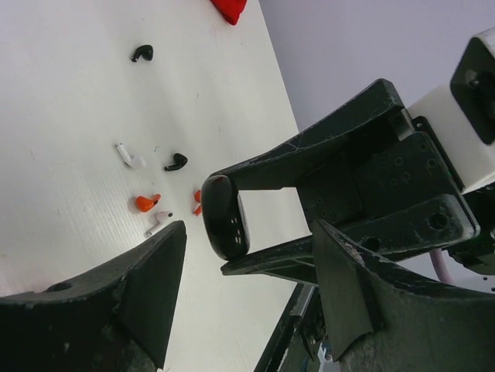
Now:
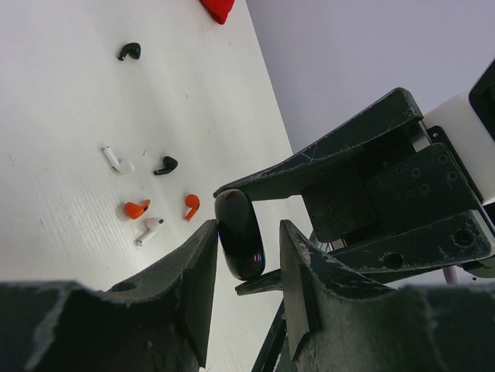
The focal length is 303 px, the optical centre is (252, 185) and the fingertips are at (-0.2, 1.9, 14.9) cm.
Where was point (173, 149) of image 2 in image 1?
[183, 146]
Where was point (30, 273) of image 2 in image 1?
[47, 259]
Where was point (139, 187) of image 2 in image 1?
[150, 182]
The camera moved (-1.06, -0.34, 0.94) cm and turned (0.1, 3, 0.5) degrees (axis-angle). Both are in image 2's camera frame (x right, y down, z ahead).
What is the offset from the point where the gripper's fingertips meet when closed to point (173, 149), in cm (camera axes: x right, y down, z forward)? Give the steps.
In image 1: (183, 146)
Lens distortion: small
With the camera's turn undone = (183, 146) rotated by (-0.1, -3, -0.5) degrees = (166, 147)
Parallax in x = 166 − 173 = -7 px, too small to triangulate
Depth by eye ≈ 34.8 cm
Right of the camera = (x − centre x) × depth ÷ focal length = (173 − 252) × 34.8 ÷ 303 = -9.1 cm
Down from the camera = (y − centre y) × depth ÷ focal length = (149 − 185) × 34.8 ÷ 303 = -4.1 cm
From the fingertips = (right, down, depth) − fingertips = (-9.1, -4.1, 34.8) − (-0.2, 1.9, 14.9) = (-8.9, -6.0, 19.9) cm
Between the fingers? no
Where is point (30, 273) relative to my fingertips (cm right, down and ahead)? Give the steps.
In image 1: (47, 259)
Lens distortion: small
With the camera's turn undone = (47, 259) rotated by (-0.1, -3, -0.5) degrees = (24, 264)
Parallax in y = 264 − 273 = -9 px, too small to triangulate
Depth by eye ≈ 19.0 cm
Right of the camera ≈ -14.1 cm
Down from the camera ≈ 5.6 cm
From the fingertips = (right, down, depth) − fingertips = (-14.1, 5.6, 19.0) − (-0.2, 1.9, 14.9) = (-13.9, 3.7, 4.1) cm
Between the fingers? no
